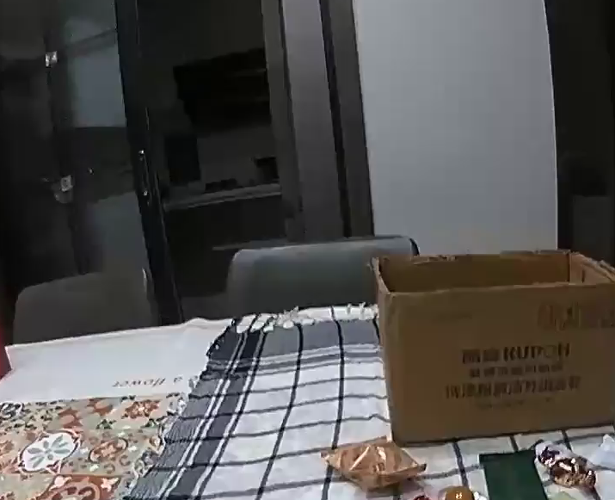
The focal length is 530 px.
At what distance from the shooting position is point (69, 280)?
106.8cm

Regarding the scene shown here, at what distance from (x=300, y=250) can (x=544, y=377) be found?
0.628m

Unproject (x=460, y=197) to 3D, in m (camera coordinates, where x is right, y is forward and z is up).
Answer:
(0.471, 1.619, 0.178)

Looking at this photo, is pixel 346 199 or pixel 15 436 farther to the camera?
pixel 346 199

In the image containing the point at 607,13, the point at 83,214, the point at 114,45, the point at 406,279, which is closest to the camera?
the point at 406,279

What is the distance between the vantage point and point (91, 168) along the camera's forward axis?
1.867 m

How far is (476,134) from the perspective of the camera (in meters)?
1.574

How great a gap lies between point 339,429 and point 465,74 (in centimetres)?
133.6

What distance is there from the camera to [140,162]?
1.819 meters

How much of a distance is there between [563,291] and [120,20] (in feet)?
5.948

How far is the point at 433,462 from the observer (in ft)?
1.447

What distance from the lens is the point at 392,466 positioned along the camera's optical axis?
0.404m

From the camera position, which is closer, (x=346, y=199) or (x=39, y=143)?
(x=346, y=199)

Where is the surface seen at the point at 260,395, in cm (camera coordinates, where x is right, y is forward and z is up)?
(-5.9, 62.9, -17.6)

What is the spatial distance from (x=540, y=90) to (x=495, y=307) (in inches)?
52.79

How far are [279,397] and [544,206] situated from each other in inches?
50.77

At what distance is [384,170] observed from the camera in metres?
1.634

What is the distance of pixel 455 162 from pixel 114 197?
3.916 feet

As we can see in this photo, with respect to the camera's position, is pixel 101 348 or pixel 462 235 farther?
pixel 462 235

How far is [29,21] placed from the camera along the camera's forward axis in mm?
1771

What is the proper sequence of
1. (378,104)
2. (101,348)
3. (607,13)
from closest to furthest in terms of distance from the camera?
(101,348), (378,104), (607,13)

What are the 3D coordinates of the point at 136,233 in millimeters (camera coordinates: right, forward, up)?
(-632, 1908, 84)

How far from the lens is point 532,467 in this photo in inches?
15.55
